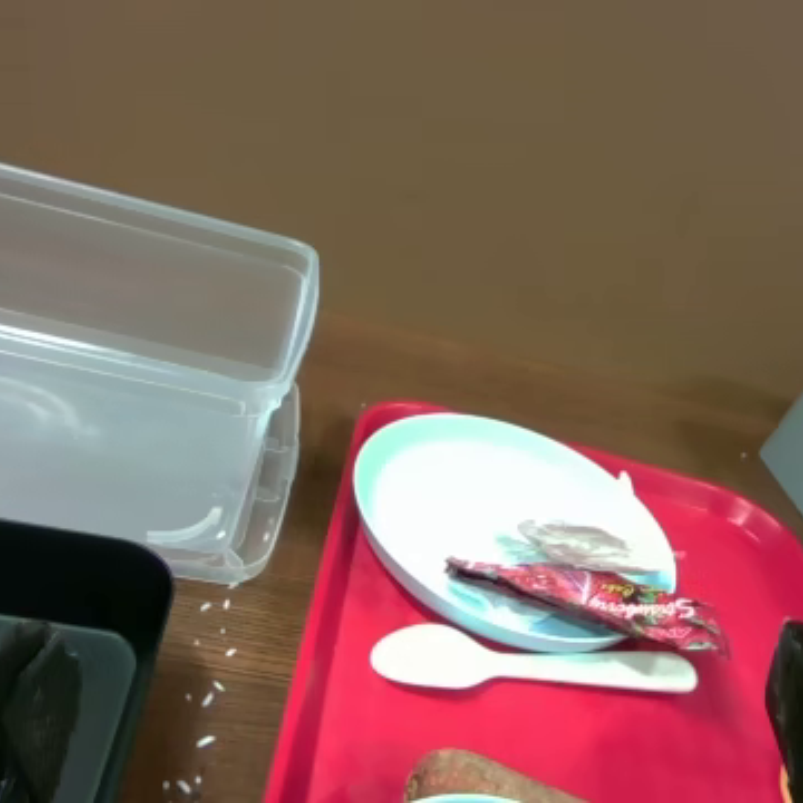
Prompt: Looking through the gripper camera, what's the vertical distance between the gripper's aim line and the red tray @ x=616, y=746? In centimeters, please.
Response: 19 cm down

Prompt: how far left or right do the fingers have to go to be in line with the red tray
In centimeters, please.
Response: 8 cm to the right

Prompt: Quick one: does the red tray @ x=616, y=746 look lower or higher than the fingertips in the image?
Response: lower

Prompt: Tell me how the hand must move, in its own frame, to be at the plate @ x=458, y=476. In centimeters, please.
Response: 2 cm to the right, then 16 cm down, then 30 cm forward

